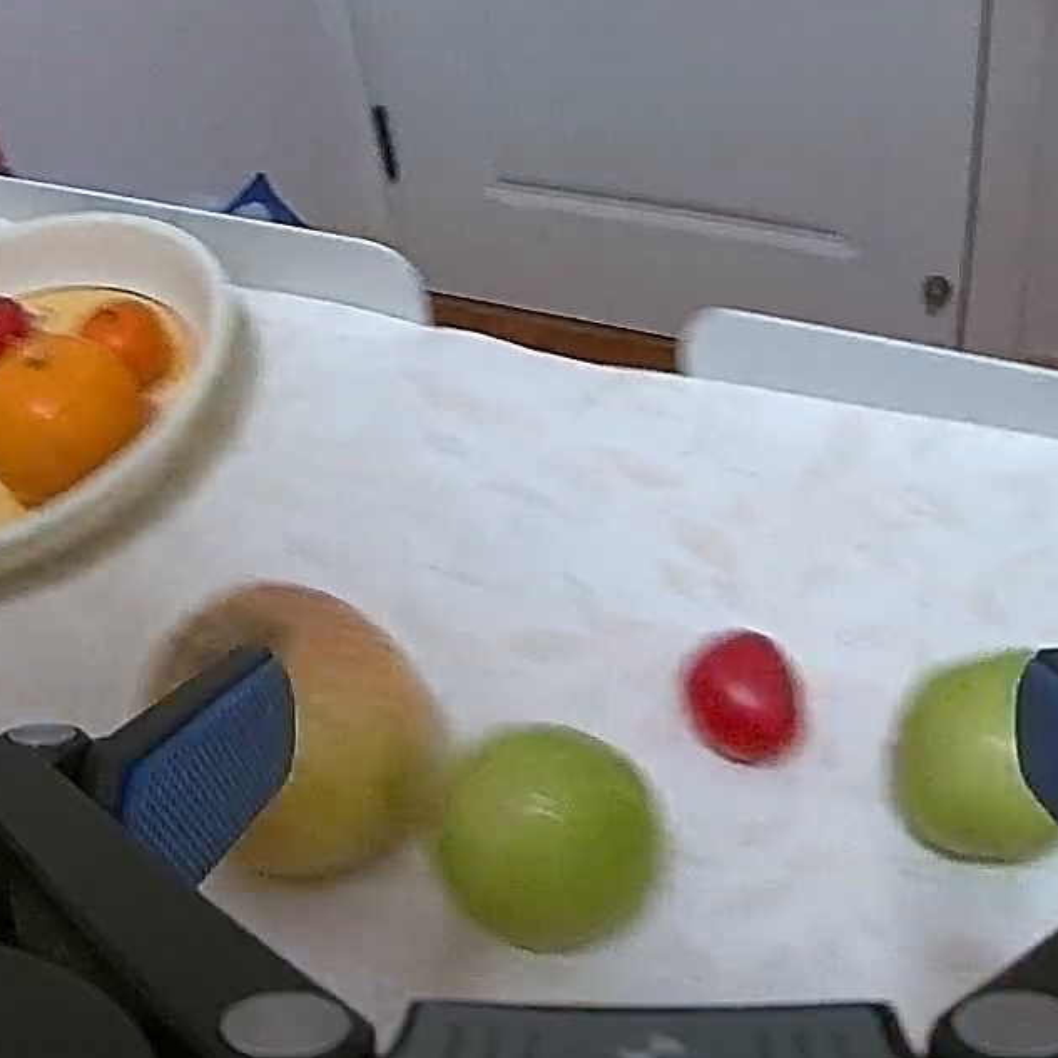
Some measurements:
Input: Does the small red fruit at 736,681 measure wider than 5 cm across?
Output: No
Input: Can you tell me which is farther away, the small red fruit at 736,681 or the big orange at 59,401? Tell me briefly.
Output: The big orange is the farther one.
